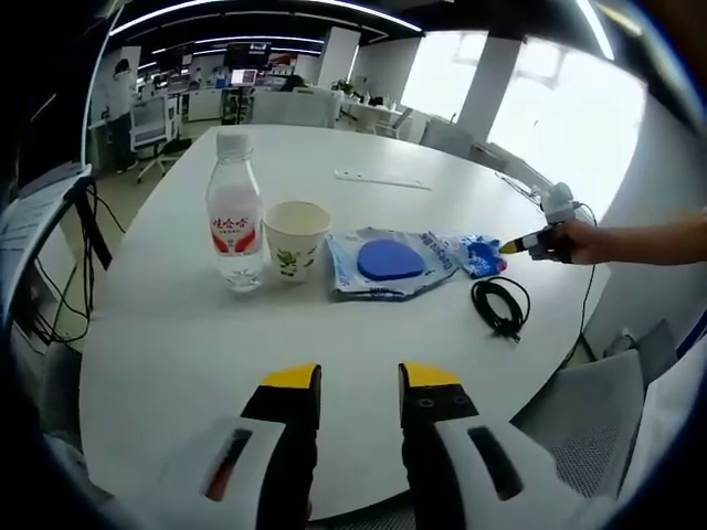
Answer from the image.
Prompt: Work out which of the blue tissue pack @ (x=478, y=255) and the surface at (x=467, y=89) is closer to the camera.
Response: the blue tissue pack @ (x=478, y=255)

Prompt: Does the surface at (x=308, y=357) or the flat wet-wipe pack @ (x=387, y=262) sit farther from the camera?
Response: the flat wet-wipe pack @ (x=387, y=262)

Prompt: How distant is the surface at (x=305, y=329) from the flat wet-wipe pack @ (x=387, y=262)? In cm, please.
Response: approx. 15.4 cm

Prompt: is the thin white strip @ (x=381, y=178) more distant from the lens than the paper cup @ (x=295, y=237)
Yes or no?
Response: yes

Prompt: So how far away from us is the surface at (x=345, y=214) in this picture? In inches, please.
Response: approx. 16.5 in

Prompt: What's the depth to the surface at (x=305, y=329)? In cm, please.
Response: approx. 23.5 cm

